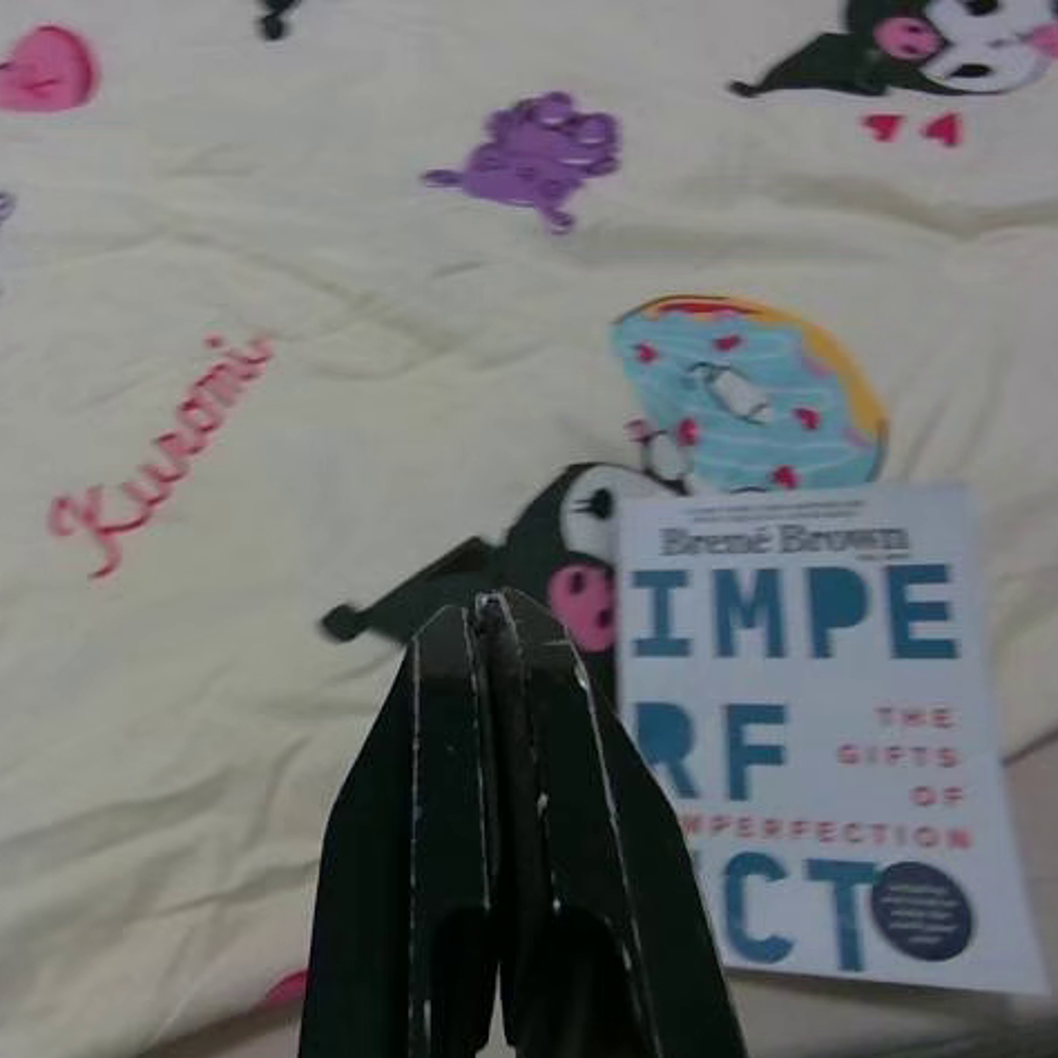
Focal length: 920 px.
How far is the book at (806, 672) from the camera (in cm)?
36.4
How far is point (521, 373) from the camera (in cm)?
45.2
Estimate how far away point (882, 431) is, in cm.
44.4
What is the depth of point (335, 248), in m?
0.490
